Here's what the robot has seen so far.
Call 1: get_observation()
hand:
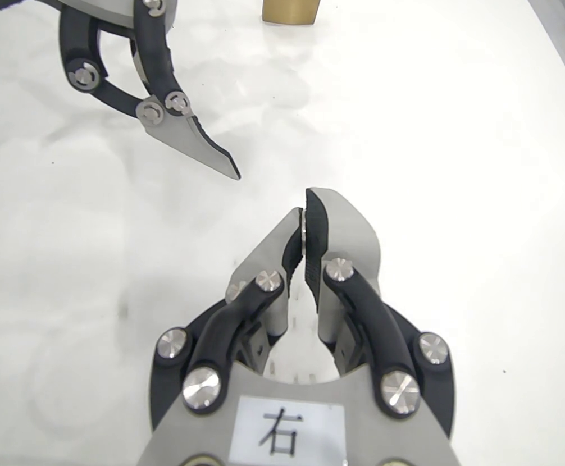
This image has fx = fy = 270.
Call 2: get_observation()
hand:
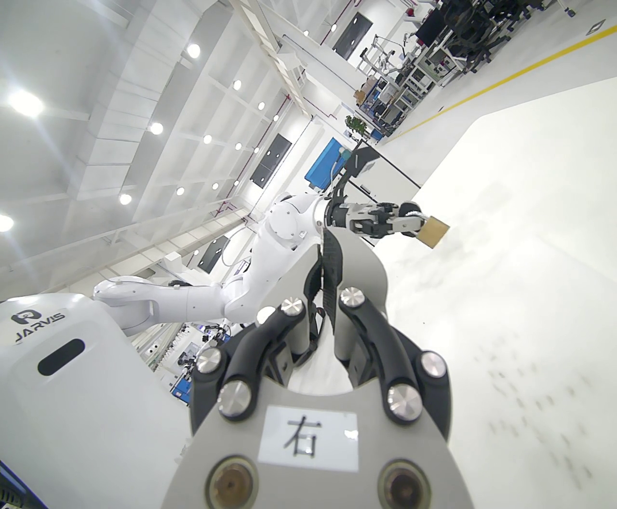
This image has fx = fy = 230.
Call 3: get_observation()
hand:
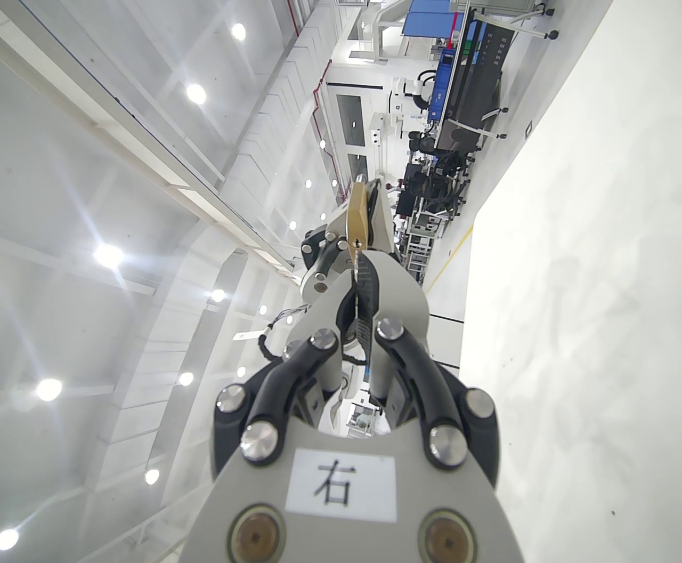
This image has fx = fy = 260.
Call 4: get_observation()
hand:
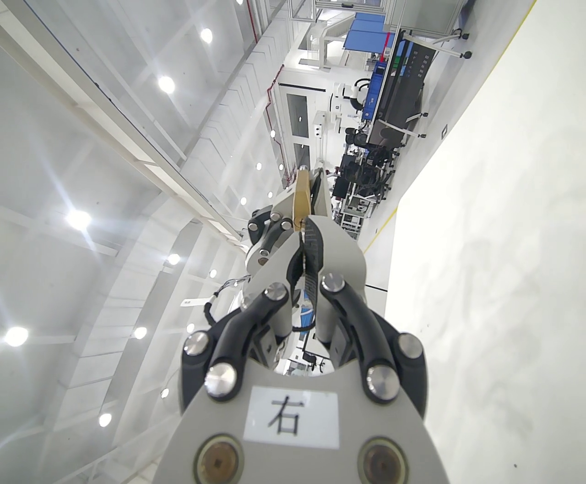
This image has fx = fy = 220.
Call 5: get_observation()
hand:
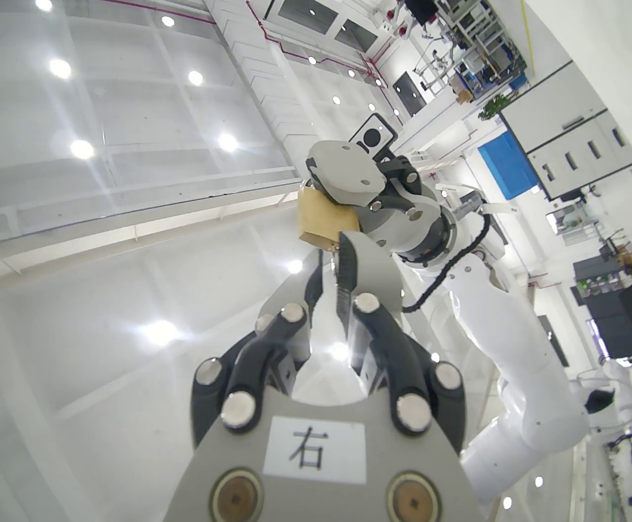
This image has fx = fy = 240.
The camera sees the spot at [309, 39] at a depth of five thousand four hundred seventeen millimetres.
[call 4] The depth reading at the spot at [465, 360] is two hundred twenty-eight millimetres.
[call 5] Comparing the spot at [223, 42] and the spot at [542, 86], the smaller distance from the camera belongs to the spot at [542, 86].
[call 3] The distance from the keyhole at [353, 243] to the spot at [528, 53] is three thousand six hundred eleven millimetres.
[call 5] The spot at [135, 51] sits three thousand thirty-six millimetres from the camera.
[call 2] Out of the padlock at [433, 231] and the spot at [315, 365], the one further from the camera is the spot at [315, 365].
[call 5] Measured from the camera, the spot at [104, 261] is two thousand two hundred thirteen millimetres away.
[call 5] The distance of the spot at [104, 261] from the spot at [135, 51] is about three thousand seventy millimetres.
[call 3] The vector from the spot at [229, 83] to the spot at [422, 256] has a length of four thousand nine hundred fifty-nine millimetres.
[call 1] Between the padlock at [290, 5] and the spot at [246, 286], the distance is two hundred twenty-three millimetres.
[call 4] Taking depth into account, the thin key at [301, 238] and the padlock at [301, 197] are thirty-five millimetres apart.
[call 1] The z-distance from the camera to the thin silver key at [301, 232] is one hundred seven millimetres.
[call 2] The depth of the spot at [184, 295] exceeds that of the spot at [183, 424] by one hundred ninety millimetres.
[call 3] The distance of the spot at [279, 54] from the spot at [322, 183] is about two thousand seven hundred three millimetres.
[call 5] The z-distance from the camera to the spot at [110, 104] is two thousand six hundred seventy millimetres.
